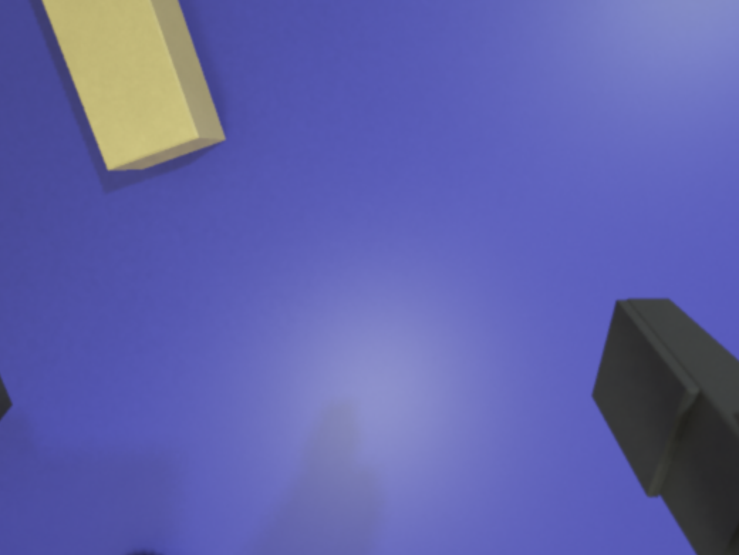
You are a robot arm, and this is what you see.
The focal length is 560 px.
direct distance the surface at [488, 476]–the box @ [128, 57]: 22.8 centimetres
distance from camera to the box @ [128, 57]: 21.3 centimetres
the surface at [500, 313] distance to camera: 23.4 centimetres
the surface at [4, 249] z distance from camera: 26.9 centimetres
